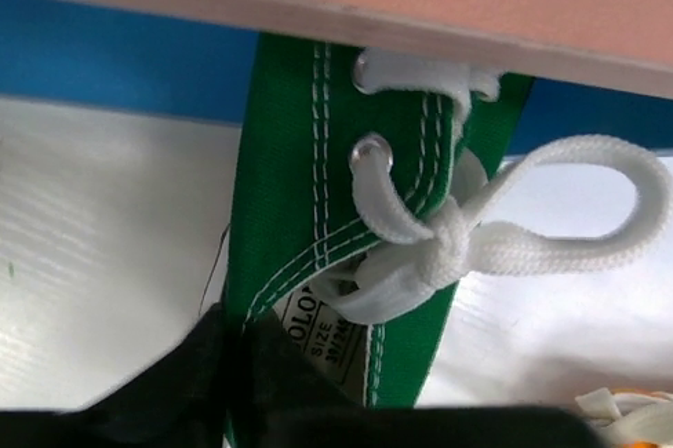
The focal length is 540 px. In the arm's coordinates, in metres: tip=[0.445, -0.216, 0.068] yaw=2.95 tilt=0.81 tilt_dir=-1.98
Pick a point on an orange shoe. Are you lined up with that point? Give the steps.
Orange shoe: at (653, 425)
Going straight down, the gripper lands at: (217, 284)
Gap right in the picture ≈ 0.119 m
Gap up in the picture ≈ -0.037 m
Picture right, in the arm's axes = (cos(yaw), sin(yaw)) = (cos(2.95), sin(2.95)) = (-0.982, 0.190)
Picture up, in the arm's axes = (-sin(yaw), cos(yaw)) = (-0.190, -0.982)
Move = gap right × picture right + gap up × picture up = 0.119 × (-0.982, 0.190) + (-0.037) × (-0.190, -0.982) = (-0.110, 0.059) m
Goal = tip + move = (0.445, -0.216) + (-0.110, 0.059) = (0.335, -0.157) m
Distance to move = √((-0.110)² + 0.059²) = 0.125 m
Lined up (within 0.02 m)? 0.125 ≥ 0.02, so no
